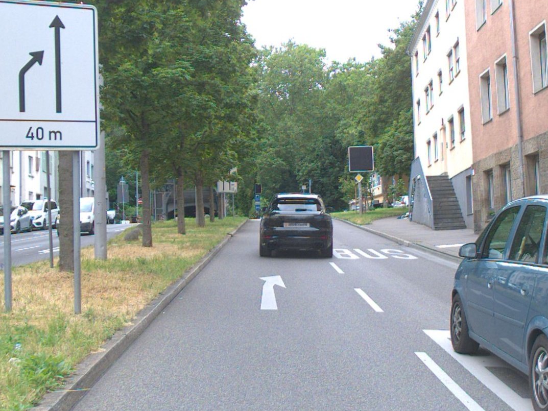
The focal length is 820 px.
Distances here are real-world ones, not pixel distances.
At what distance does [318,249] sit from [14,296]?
11231mm

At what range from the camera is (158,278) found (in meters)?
13.9

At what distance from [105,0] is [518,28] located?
1316 centimetres

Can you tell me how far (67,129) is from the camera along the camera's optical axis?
9461 millimetres

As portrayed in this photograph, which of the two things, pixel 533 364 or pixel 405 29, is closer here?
pixel 533 364

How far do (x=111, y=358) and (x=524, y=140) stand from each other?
57.1 ft

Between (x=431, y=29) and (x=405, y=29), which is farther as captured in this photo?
(x=405, y=29)

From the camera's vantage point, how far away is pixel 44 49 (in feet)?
30.8

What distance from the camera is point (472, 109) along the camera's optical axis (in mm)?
28030

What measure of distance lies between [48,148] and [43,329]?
235 centimetres

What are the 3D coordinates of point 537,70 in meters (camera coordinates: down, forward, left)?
(-3.39, 21.46, -6.92)

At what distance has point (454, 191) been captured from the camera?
36887 mm

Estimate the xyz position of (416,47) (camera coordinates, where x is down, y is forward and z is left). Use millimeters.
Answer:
(-8841, 47904, -8349)

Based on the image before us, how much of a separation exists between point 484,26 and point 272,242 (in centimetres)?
1043

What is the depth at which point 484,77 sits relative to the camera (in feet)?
87.2

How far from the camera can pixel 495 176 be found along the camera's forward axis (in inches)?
994

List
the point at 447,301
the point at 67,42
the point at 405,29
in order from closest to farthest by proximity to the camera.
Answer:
the point at 67,42 → the point at 447,301 → the point at 405,29

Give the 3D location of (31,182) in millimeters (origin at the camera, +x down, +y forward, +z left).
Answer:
(-1712, 64558, 18791)

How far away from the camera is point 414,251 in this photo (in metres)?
25.0

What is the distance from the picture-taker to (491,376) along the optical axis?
7199 mm

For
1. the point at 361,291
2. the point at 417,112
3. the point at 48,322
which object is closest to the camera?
the point at 48,322

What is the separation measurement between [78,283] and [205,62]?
33.6ft

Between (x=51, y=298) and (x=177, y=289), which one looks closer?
(x=51, y=298)
